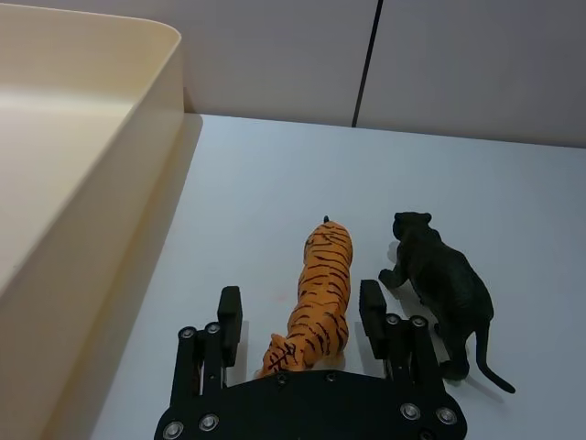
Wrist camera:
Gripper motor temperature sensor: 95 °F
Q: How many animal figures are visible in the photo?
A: There are two animal figures visible.
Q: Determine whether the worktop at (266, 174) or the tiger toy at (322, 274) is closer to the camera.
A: The tiger toy.
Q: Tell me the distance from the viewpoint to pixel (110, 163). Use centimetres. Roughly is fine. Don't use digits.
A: Seventeen centimetres.
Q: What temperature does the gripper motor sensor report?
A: It reports 95 °F.
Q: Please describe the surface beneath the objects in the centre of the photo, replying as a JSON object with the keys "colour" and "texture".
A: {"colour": "white", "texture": "smooth"}
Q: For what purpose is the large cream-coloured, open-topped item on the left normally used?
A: It is normally used for holding or storing items.
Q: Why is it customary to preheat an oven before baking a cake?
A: Preheating ensures that the cake begins baking at the correct temperature and rises evenly.
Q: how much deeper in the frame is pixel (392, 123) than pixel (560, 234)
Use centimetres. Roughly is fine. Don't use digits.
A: Nine centimetres.
